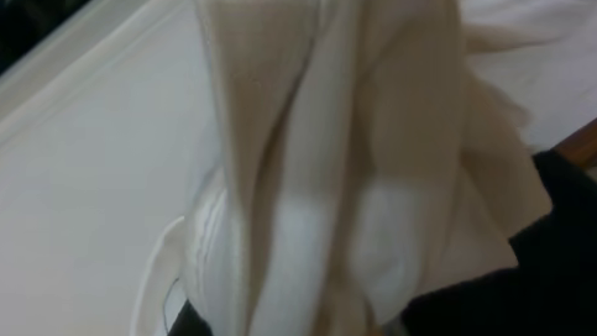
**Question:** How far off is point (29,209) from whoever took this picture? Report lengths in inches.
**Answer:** Depth: 10.8 inches.

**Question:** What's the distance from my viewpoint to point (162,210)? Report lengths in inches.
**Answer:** About 12.5 inches.

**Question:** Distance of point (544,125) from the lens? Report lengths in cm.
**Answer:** The camera is 42.4 centimetres from point (544,125).

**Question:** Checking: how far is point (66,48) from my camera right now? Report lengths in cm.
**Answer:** It's 24.0 centimetres away.

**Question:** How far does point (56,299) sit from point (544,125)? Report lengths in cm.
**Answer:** I'd say 48.8 centimetres.

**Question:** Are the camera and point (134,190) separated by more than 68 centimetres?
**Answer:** no

